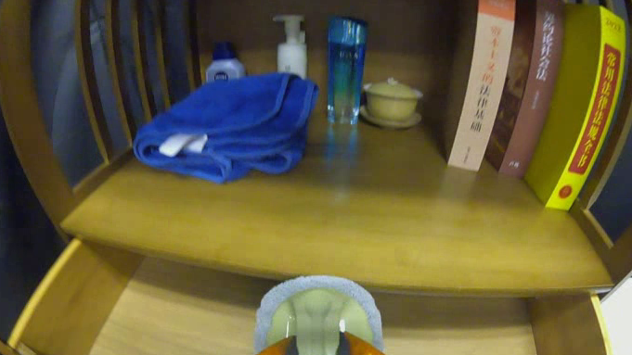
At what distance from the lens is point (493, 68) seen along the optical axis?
25.7 centimetres

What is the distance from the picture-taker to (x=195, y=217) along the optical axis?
245 mm

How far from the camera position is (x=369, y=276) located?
0.622 feet

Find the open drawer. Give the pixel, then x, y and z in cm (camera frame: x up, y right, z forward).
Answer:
(176,336), at (-18.0, -14.3, 24.3)

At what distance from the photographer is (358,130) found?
42.7cm

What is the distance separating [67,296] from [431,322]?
37.3 centimetres

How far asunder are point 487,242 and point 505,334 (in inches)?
5.87

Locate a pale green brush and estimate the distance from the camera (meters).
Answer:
(316, 327), 0.127 meters

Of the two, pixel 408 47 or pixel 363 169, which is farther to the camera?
pixel 408 47

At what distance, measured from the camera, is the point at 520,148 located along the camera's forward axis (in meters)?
0.304

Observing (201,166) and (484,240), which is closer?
(484,240)

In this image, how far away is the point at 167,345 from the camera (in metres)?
0.233

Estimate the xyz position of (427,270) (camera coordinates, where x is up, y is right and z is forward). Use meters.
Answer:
(-0.073, 0.079, 0.194)

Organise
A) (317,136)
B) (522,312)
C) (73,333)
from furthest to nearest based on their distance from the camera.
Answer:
1. (317,136)
2. (522,312)
3. (73,333)

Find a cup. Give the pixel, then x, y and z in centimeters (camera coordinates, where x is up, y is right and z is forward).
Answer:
[392, 101], at (12.0, 10.1, 39.0)

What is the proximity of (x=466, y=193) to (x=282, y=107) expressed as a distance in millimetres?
216

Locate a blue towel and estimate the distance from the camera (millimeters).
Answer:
(227,128), 289 millimeters

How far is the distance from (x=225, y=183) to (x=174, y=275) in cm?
15.1

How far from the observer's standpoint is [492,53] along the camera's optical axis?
0.248m

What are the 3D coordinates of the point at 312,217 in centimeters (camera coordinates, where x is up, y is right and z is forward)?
(-3.7, -0.3, 24.7)

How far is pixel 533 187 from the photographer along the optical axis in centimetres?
29.6
